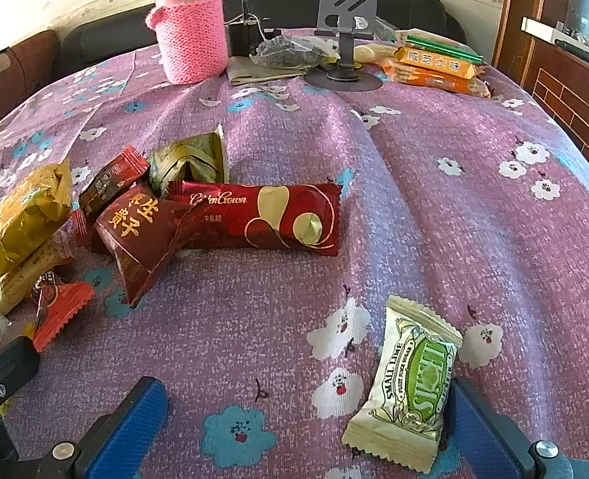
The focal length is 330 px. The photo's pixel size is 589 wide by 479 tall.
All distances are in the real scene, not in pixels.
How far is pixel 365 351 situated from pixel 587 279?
0.432 feet

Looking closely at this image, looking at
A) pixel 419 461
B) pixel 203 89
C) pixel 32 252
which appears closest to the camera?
pixel 419 461

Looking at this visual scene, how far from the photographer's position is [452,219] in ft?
0.523

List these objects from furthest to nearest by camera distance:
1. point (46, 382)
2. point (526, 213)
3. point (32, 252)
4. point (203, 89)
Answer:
point (203, 89), point (526, 213), point (32, 252), point (46, 382)

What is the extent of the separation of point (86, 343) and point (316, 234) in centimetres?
11.7

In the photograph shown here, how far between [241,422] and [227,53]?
0.380 metres

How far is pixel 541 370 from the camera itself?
0.099m

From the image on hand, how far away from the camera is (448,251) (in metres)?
0.146

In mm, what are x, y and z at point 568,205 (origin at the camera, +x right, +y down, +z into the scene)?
(170, -29, 153)

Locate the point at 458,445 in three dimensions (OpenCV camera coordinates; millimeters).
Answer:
(54, 65, 82)

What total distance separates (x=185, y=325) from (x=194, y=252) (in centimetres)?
4.0

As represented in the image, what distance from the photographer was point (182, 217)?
0.421ft

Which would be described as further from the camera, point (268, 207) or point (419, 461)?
point (268, 207)

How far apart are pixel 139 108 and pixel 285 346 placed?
0.294m

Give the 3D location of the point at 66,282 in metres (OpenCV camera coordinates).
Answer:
(-0.123, 0.018, 0.146)

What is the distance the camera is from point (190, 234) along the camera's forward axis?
13.5cm

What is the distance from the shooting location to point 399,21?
109.0 centimetres

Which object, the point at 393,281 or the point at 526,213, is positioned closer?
the point at 393,281

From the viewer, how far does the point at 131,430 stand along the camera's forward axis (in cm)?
7.6

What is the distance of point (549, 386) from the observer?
97 millimetres

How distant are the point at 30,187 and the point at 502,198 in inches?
10.69

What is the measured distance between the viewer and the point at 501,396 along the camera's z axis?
0.092m

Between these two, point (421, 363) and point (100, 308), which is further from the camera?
point (100, 308)
